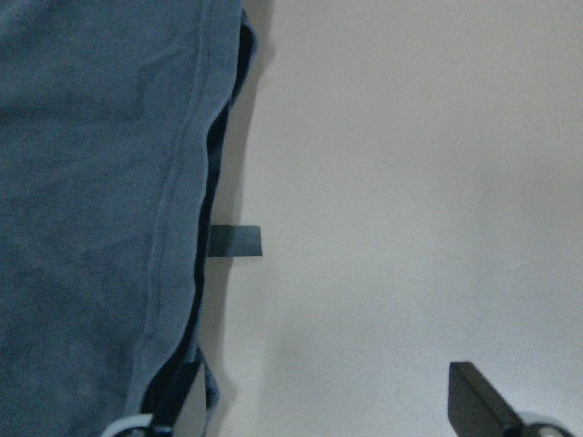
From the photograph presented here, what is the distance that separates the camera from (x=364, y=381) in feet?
0.619

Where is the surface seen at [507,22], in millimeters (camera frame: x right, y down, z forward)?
(143, -130, 280)

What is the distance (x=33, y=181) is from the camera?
0.666ft

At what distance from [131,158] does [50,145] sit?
0.135ft

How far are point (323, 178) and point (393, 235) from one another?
0.149ft

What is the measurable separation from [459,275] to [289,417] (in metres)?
0.106

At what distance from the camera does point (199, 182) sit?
0.202m

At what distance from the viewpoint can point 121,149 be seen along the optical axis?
212 millimetres

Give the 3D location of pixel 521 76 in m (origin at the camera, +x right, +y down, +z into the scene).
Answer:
(0.145, -0.089, 0.266)

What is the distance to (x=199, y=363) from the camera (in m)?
0.136

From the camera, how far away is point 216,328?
0.612 ft

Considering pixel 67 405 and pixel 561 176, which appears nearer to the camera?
pixel 67 405

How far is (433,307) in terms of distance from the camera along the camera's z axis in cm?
20.2

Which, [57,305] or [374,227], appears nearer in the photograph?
[57,305]

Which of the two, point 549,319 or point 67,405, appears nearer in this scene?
point 67,405

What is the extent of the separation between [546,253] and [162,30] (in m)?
0.242

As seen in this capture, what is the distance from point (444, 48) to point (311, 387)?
0.704ft

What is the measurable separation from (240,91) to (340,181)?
7.3cm

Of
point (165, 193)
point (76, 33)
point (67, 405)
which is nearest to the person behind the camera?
point (67, 405)

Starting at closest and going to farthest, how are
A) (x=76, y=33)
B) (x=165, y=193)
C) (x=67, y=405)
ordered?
1. (x=67, y=405)
2. (x=165, y=193)
3. (x=76, y=33)

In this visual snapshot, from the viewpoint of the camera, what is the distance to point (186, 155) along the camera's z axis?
0.209 meters

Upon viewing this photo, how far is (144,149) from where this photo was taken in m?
0.213

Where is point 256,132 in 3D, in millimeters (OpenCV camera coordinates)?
(-19, -44, 220)
